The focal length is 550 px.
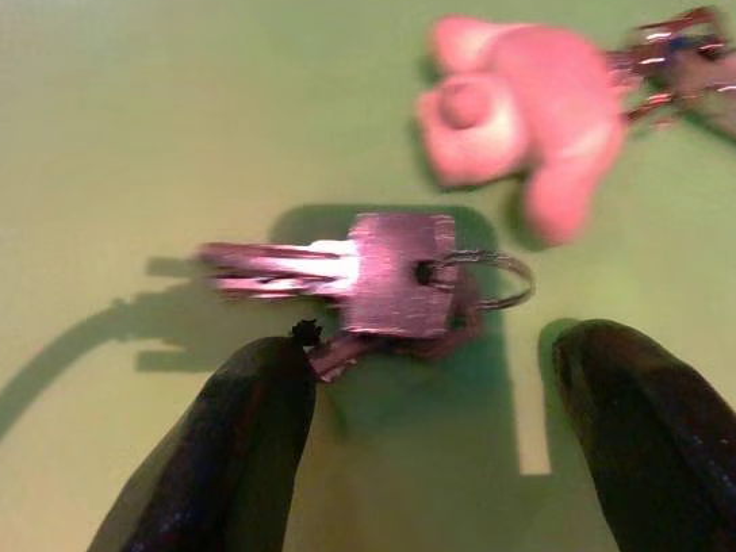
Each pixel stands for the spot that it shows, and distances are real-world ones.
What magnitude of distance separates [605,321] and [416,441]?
42mm

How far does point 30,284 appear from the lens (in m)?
0.108

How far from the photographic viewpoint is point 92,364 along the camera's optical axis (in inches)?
4.11

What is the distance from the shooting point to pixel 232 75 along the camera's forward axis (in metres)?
0.127

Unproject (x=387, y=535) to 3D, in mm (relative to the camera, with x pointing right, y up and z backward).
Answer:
(4, -45, -94)

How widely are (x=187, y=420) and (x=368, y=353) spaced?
0.126 feet

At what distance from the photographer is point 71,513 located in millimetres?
96

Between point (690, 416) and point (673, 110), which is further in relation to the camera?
point (673, 110)

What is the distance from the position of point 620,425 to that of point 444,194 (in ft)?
0.192

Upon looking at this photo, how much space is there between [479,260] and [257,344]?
45 millimetres

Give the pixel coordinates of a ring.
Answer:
(531, 283)

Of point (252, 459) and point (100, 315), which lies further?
point (100, 315)

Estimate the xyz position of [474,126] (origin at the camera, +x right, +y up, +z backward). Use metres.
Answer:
(0.020, 0.027, -0.100)

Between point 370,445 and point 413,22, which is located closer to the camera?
point 370,445

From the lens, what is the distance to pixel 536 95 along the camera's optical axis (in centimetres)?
9.7

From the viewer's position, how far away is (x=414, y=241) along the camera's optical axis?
104mm

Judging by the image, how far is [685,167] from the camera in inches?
4.61

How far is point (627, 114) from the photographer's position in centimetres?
12.0
